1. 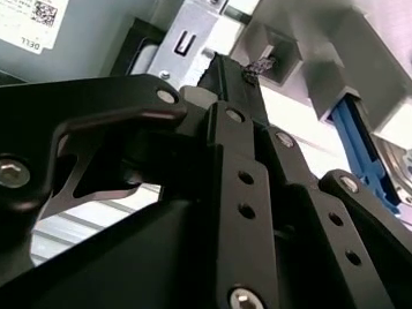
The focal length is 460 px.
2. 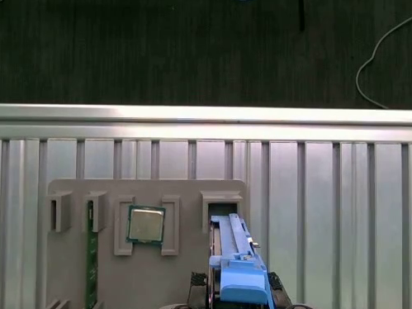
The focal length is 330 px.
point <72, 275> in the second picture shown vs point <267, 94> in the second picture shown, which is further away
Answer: point <267, 94> in the second picture shown
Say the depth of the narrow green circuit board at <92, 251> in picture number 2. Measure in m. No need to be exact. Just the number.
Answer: 0.33
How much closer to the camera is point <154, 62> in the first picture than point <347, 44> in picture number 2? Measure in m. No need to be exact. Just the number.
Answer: 1.00
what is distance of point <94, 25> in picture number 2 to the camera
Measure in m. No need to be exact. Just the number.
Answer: 1.19
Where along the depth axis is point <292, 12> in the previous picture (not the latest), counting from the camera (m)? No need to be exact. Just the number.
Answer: 0.35
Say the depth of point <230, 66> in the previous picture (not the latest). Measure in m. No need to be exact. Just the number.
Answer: 0.15
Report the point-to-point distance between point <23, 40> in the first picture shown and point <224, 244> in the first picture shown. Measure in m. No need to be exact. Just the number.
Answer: 0.17
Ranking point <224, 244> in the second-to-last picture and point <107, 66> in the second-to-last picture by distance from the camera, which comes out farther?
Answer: point <107, 66> in the second-to-last picture
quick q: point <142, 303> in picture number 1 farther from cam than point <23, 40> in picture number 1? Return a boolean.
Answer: false
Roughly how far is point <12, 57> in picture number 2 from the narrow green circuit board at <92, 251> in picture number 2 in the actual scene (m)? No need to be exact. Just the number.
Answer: 1.13
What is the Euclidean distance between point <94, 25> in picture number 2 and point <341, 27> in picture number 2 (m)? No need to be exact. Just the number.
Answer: 0.92
